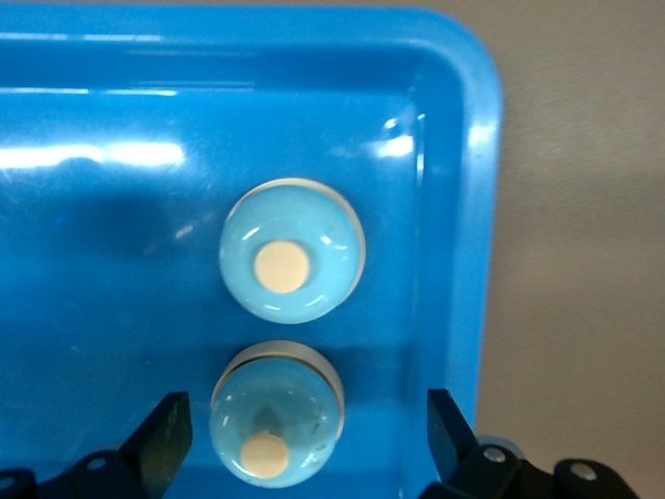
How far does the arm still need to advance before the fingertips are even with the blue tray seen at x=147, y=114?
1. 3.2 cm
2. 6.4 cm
1. 3.2 cm
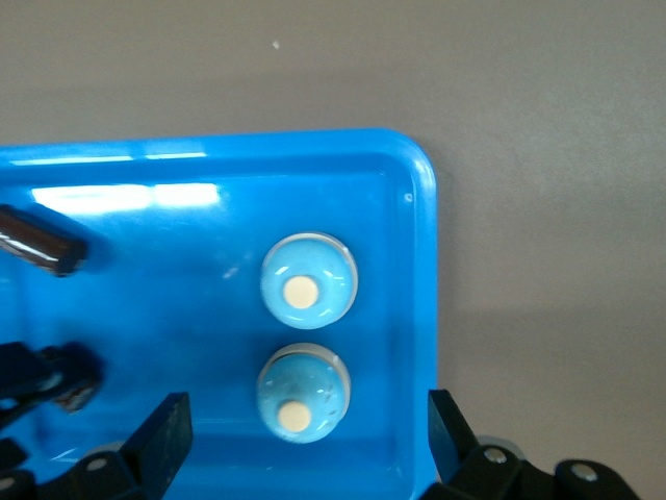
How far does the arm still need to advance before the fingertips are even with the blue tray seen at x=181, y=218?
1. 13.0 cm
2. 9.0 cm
1. 13.0 cm
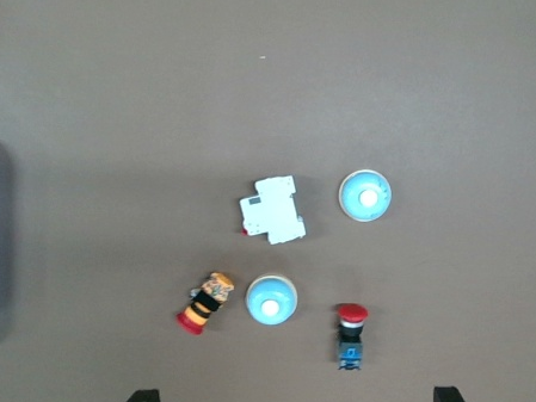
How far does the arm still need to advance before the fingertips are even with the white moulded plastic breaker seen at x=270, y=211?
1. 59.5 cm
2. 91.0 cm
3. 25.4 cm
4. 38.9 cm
4. 38.9 cm
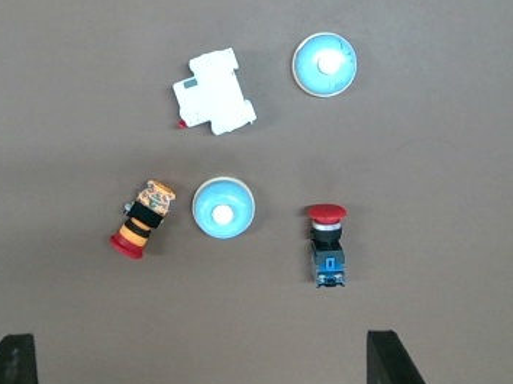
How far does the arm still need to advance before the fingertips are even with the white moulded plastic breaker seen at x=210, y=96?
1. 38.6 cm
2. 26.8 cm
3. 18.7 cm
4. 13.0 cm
1. 38.6 cm
